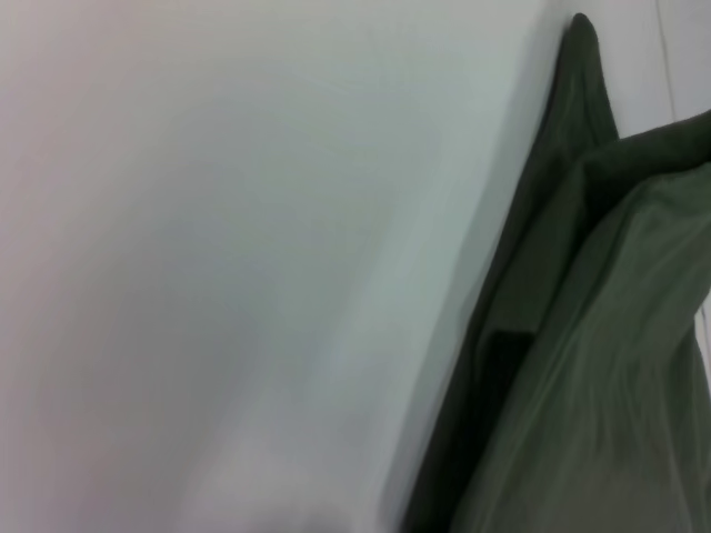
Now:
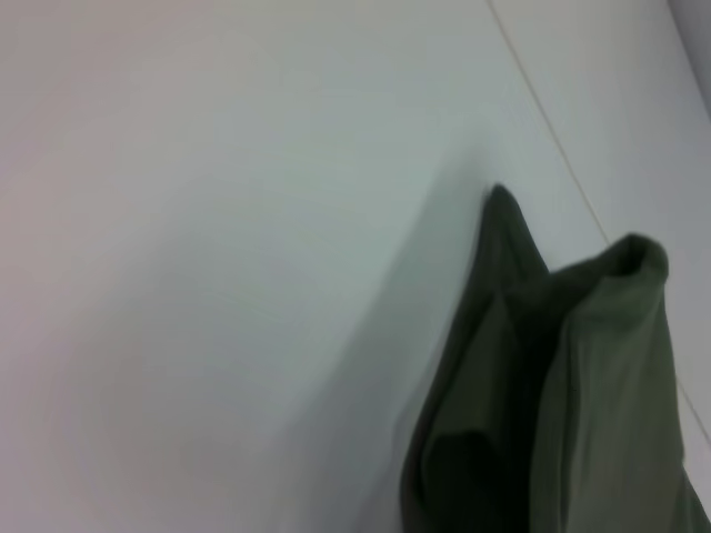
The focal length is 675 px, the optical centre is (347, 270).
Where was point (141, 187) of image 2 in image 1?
out of view
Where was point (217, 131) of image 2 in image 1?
out of view
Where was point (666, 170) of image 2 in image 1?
out of view
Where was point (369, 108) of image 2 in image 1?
out of view
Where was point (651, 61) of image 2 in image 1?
out of view
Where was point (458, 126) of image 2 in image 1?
out of view
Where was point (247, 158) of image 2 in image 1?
out of view
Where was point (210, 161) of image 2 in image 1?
out of view
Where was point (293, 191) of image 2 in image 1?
out of view
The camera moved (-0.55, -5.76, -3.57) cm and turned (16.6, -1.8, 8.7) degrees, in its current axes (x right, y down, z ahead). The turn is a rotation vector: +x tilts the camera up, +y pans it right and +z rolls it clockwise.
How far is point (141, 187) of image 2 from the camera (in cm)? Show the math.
Same point in image 1: out of view, so can't triangulate
Depth: about 16.8 cm
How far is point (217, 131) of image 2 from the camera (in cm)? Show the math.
Same point in image 1: out of view, so can't triangulate
Depth: about 19.3 cm
